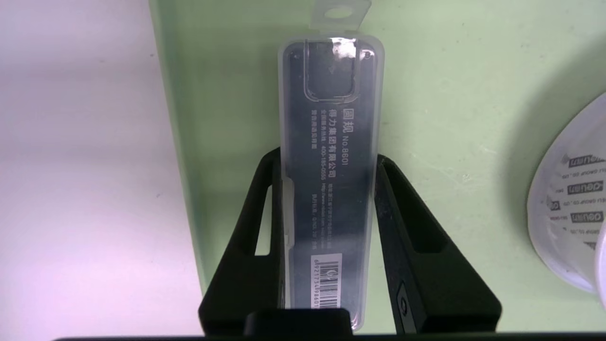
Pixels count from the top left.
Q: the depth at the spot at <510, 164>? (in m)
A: 0.124m
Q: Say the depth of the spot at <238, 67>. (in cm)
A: 11.8cm
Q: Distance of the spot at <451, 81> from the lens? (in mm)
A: 115mm
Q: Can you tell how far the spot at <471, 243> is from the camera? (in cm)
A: 13.7cm
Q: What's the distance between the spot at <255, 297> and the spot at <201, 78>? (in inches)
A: 3.3in
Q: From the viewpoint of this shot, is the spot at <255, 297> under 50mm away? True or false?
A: false
